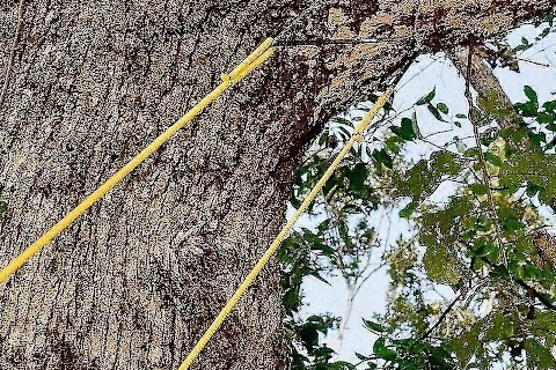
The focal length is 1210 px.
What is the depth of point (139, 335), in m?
2.21
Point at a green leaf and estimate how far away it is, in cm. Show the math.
Pixel: (440, 265)
Opposite edges: (428, 248), (454, 283)
Size in the image = √((454 − 428)² + (283 − 248)²) = 44 px
Actual size ≈ 11.1 cm
Depth = focal length × actual size ÷ size in the image = 1210 × 11.1 ÷ 44 = 305.2 cm
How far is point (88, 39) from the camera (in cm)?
233.0
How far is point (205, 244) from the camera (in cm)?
229.3
